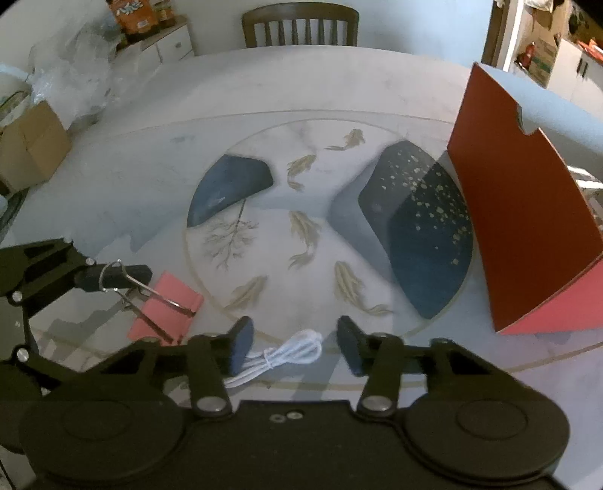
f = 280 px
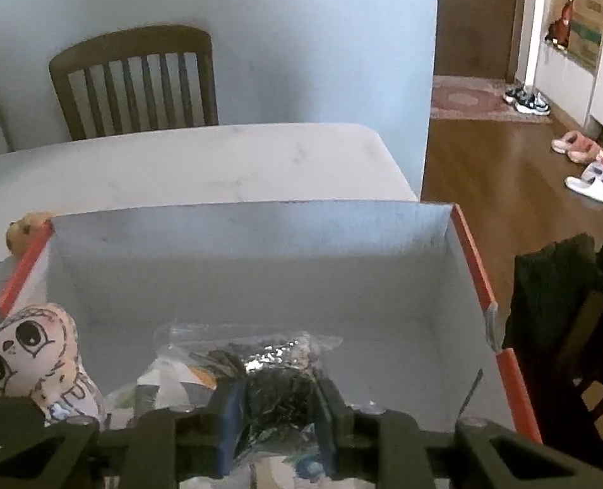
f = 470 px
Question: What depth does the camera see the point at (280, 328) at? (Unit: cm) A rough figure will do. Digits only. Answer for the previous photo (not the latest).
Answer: 17

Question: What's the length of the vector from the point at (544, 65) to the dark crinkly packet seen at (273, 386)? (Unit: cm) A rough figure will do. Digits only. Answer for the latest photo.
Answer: 294

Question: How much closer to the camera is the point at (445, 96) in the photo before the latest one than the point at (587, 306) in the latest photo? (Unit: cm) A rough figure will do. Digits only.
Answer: 26

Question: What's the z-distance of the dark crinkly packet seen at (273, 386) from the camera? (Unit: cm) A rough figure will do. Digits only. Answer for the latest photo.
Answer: 12

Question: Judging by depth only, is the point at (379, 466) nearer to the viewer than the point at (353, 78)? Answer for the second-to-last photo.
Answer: yes

